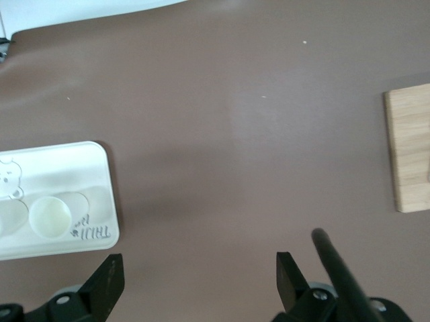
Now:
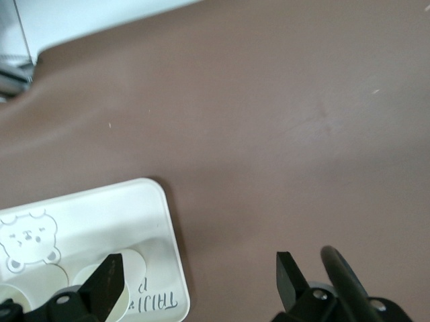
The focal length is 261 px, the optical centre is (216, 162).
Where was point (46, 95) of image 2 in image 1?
[17, 68]
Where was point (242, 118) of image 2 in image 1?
[168, 105]
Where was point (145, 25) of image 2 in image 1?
[101, 24]
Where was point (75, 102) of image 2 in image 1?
[41, 77]
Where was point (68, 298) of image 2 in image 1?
on the gripper
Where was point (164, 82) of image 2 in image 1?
[112, 71]
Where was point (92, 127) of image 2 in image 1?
[54, 98]
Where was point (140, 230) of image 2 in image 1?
[86, 179]
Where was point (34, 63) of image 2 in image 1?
[9, 41]
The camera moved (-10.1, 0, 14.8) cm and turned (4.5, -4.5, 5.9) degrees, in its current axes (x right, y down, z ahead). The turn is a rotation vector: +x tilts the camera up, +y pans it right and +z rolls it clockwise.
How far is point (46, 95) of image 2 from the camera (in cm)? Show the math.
Same point in image 1: (17, 68)
Lens distortion: small
Corrected for the turn = (17, 68) rotated by (-4.5, 4.5, -5.9) degrees = (45, 113)
Shift in y = 113 − 95 = 18 px
Pixels from centre = 113 − 162 = -49 px
Depth = (focal length × move down − pixels from centre × move ahead) / shift = (261 × 0 − (-49) × 14.8) / 18 = (0 − (-725.2)) / 18 = 725.2 / 18 = 40.3 cm
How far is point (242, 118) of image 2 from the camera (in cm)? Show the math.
Same point in image 1: (168, 105)
Lens distortion: small
Corrected for the turn = (168, 105) rotated by (-4.5, 4.5, -5.9) degrees = (185, 131)
Shift in x = 185 − 242 = -57 px
Pixels from centre = 185 − 216 = -31 px
Depth = (focal length × move right − pixels from centre × move ahead) / shift = (261 × (-10.1) − (-31) × 14.8) / (-57) = (-2636.1 − (-458.8)) / (-57) = -2177.3 / (-57) = 38.2 cm
